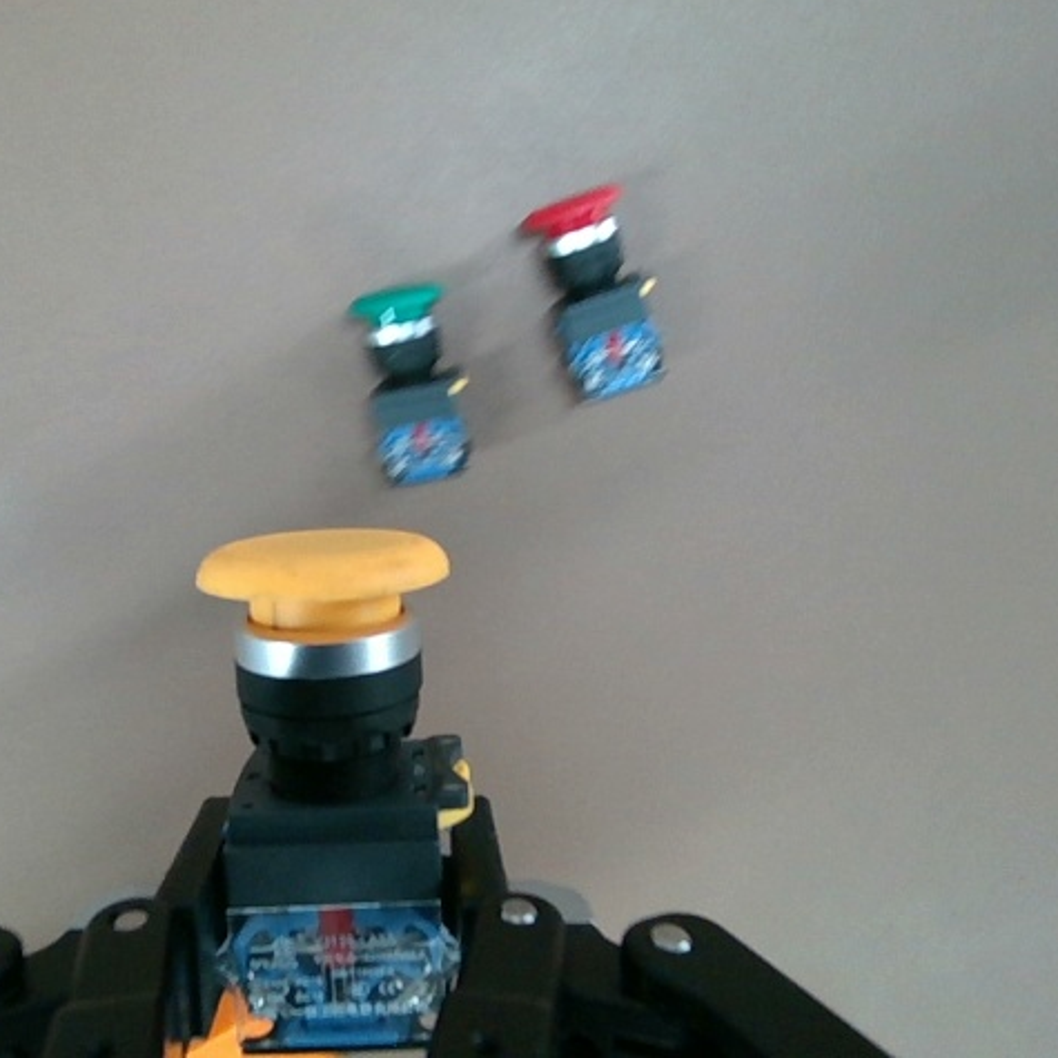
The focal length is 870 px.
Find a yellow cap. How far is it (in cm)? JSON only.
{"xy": [339, 580], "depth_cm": 13.2}
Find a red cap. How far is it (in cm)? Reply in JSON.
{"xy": [582, 210], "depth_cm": 32.9}
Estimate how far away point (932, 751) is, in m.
0.424
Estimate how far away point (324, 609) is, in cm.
13.3
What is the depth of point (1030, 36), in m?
0.331
